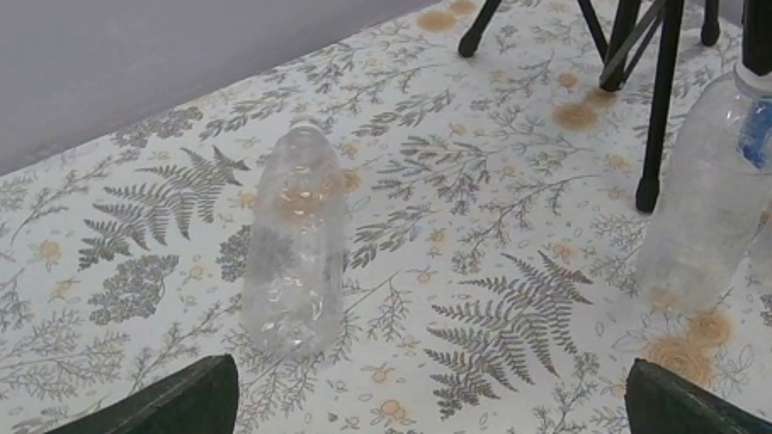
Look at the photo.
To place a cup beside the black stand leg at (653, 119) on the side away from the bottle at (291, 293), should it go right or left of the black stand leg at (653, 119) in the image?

right

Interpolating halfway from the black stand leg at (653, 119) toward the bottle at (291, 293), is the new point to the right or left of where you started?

left

